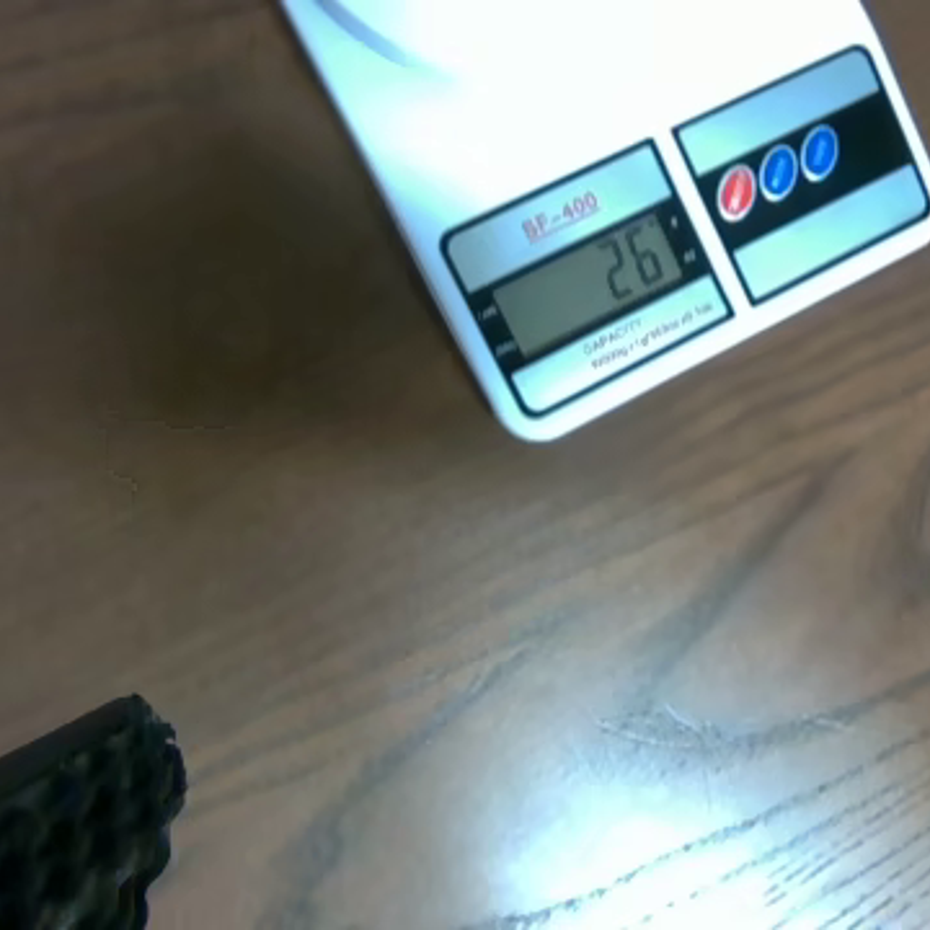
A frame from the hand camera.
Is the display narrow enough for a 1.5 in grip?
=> Yes.
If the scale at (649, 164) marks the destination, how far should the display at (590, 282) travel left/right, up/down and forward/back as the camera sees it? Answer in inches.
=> 0.7 right, 1.3 up, 0.1 forward
